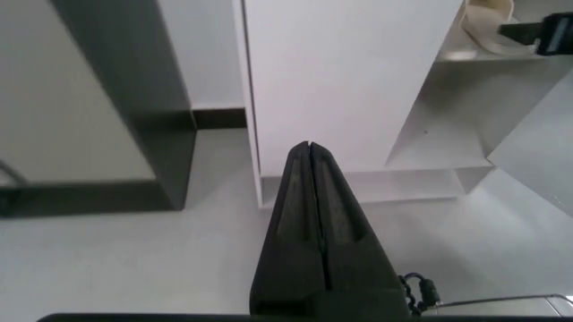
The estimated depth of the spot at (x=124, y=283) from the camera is 0.621 m.
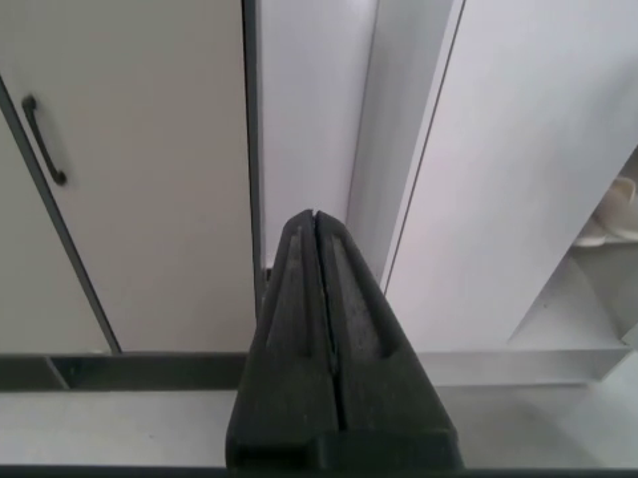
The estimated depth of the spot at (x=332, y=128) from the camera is 0.826 m.
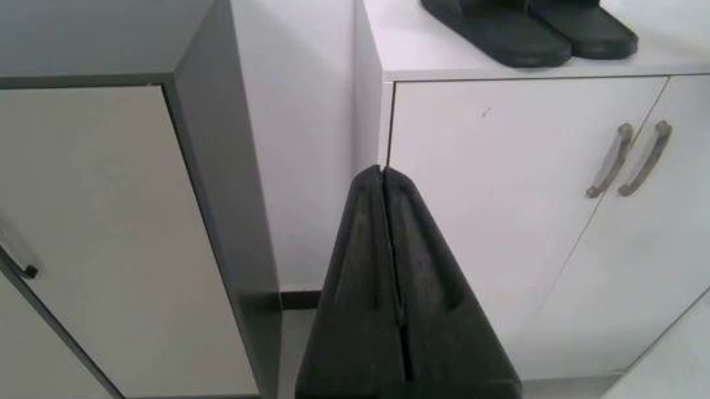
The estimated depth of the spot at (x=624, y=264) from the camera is 0.656 m.
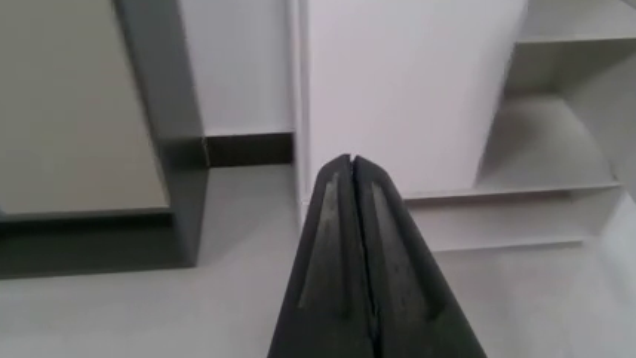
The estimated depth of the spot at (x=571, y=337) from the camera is 0.743 m.
